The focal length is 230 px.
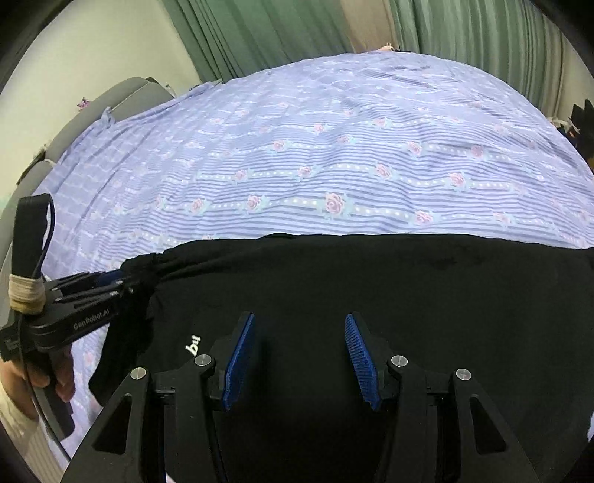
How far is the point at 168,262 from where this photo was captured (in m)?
0.188

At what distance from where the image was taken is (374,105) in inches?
11.83

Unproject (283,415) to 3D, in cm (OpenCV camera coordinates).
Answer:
(-1.0, 9.6, 11.4)

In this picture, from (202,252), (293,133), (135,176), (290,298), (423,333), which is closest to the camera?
(423,333)

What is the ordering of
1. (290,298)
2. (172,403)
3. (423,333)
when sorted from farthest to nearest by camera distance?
1. (290,298)
2. (423,333)
3. (172,403)

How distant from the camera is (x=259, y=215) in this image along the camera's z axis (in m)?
0.222

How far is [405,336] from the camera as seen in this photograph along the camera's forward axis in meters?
0.125

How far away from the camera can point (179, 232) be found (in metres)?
0.247

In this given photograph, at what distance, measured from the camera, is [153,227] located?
270mm

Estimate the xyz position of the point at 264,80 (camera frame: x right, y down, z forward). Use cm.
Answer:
(-11.4, -57.1, 58.3)

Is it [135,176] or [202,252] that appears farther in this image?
[135,176]

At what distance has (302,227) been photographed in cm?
20.2

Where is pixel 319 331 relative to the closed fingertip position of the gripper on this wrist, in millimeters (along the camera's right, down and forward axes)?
(11, 11, 9)

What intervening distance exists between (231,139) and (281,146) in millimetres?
121

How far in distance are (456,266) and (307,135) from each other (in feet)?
0.812

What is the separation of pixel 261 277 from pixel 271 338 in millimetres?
46

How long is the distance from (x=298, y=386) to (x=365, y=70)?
69.9cm

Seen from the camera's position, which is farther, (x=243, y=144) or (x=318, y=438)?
(x=243, y=144)

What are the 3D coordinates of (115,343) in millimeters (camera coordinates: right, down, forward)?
(-168, 81, 146)

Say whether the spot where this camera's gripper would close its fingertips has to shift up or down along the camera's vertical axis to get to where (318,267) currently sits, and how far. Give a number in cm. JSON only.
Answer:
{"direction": "up", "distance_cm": 2.8}

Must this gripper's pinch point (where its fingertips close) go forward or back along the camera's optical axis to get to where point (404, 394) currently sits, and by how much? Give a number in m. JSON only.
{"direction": "back", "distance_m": 0.072}

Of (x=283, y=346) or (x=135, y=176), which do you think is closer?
(x=283, y=346)

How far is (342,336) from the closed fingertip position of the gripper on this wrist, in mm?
29

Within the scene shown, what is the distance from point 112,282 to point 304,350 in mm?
170

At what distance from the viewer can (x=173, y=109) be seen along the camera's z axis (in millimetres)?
849

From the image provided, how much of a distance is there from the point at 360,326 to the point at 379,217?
11.5 cm

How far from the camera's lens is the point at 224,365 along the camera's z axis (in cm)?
7.5
